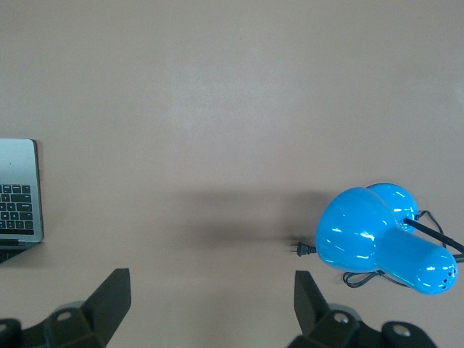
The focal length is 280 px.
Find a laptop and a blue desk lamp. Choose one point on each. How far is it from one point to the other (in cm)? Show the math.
Laptop: pixel (22, 228), depth ≈ 56.7 cm
Blue desk lamp: pixel (367, 225), depth ≈ 33.3 cm
Difference across the image ≈ 59.4 cm
Depth difference = 56.7 − 33.3 = 23.4 cm
Straight-line distance = √(difference across the image² + depth difference²) = √(59.4² + 23.4²) = 63.8 cm
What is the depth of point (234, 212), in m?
0.573
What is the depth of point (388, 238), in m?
0.316
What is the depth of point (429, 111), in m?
0.543
